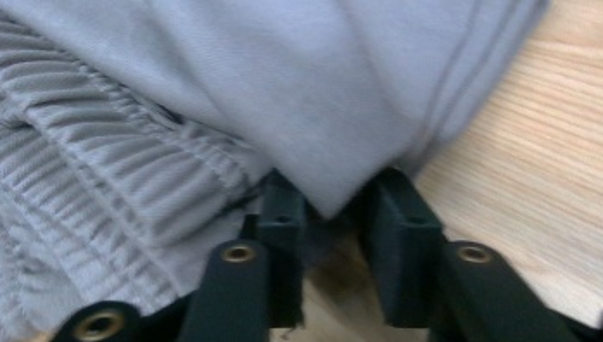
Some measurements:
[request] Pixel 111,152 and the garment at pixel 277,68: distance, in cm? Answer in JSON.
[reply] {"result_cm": 4.7}
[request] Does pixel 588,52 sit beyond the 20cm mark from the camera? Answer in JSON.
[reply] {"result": false}
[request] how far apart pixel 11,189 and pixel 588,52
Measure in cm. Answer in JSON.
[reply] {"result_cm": 18.8}
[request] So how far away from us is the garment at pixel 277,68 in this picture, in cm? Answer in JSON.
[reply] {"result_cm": 9.1}
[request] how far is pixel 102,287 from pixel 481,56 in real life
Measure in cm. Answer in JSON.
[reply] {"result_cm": 11.1}
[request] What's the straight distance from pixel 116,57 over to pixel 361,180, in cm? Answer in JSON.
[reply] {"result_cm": 7.5}
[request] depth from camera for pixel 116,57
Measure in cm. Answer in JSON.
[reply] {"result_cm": 10.3}
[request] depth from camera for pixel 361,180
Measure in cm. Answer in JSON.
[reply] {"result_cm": 8.7}
